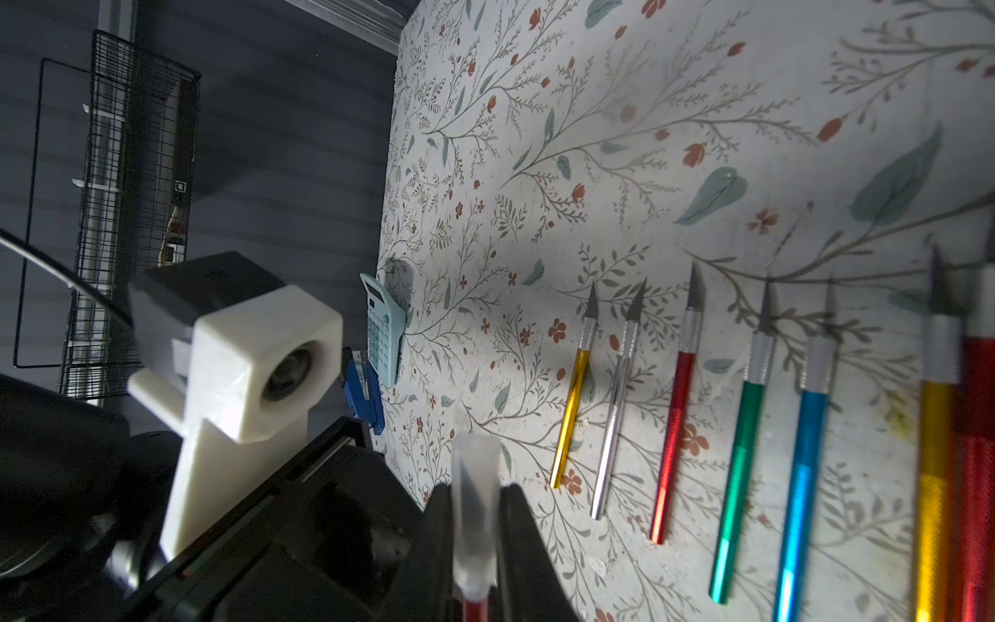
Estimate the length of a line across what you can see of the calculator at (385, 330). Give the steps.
Real size ≈ 13.5 cm
Endpoints: (381, 285), (391, 386)
Apparent size = √((391 - 381)² + (386 - 285)²) = 101 px
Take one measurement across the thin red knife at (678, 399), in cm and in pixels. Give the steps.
Real size ≈ 12.9 cm
Endpoints: (655, 542), (699, 277)
Apparent size = √((699 - 655)² + (542 - 277)²) = 269 px
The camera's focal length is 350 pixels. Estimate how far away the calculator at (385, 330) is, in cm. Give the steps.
Depth = focal length × real size / apparent size = 350 × 13.5 / 101 = 46.8 cm
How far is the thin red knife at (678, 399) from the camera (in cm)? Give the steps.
Depth = focal length × real size / apparent size = 350 × 12.9 / 269 = 16.8 cm
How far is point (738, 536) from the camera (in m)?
0.152
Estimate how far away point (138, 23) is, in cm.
49.2
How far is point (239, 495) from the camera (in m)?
0.120
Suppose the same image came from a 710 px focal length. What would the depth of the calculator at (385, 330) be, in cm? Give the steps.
Depth = focal length × real size / apparent size = 710 × 13.5 / 101 = 94.9 cm
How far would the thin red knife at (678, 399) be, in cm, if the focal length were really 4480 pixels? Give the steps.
Depth = focal length × real size / apparent size = 4480 × 12.9 / 269 = 214.8 cm
